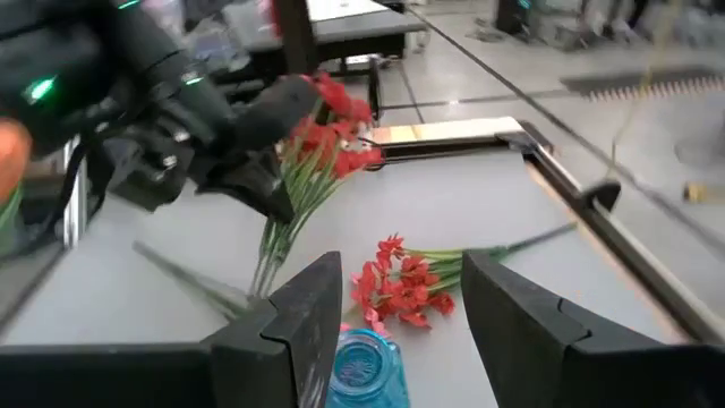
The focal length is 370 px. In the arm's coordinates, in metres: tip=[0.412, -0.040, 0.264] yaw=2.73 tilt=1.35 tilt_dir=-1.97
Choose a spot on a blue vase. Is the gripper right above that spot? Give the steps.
Blue vase: pixel (365, 365)
Going straight down, the gripper lands: below the image
Gap right in the image ~ -0.019 m
Gap up in the image ~ 0.055 m
Image right, in the arm's axes = (cos(yaw), sin(yaw)) = (cos(2.73), sin(2.73)) = (-0.916, 0.400)
Image up, in the arm's axes = (-sin(yaw), cos(yaw)) = (-0.400, -0.916)
Move = gap right * image right + gap up * image up = -0.019 * (-0.916, 0.400) + 0.055 * (-0.400, -0.916) = (-0.005, -0.058) m
New position = tip + move = (0.412, -0.040) + (-0.005, -0.058) = (0.407, -0.098) m
Length of the move = sqrt((-0.005)**2 + (-0.058)**2) = 0.058 m
Lined up (within 0.02 m)? 0.058 >= 0.02, so no
